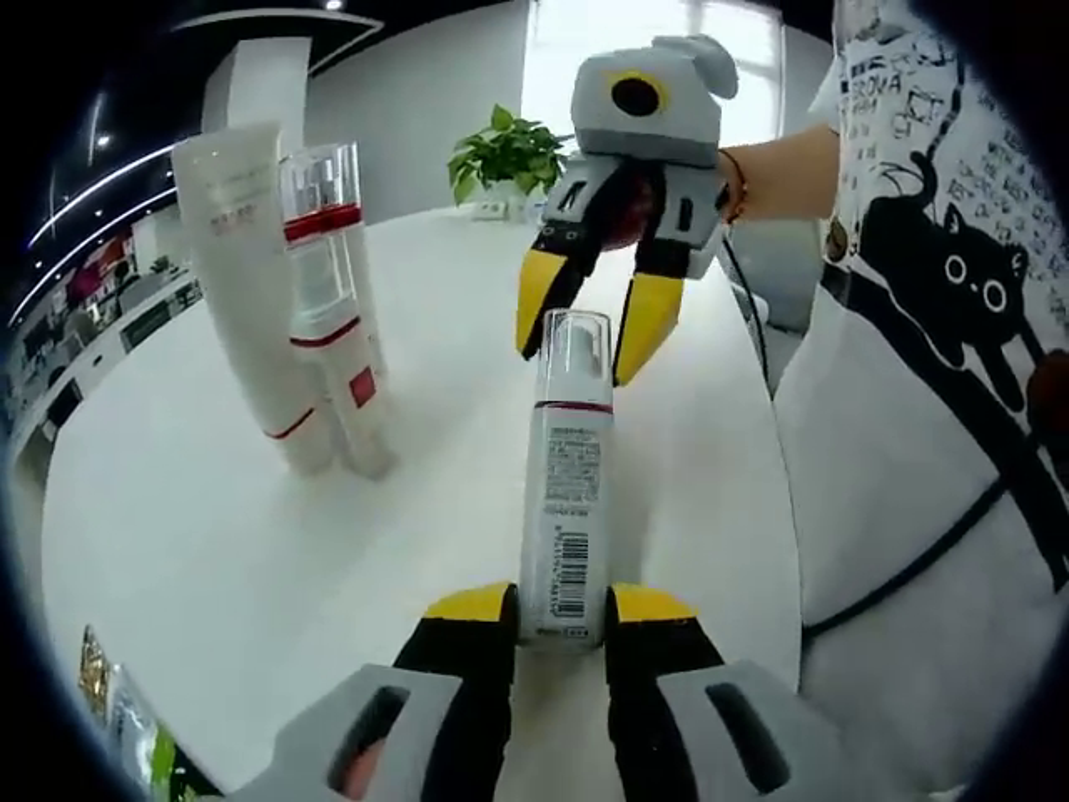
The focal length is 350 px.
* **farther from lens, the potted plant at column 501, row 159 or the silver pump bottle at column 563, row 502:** potted plant
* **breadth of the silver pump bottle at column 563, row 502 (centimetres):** 2.7
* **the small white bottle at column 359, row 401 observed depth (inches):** 6.0
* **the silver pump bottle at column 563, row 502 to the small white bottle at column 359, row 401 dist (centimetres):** 11.0
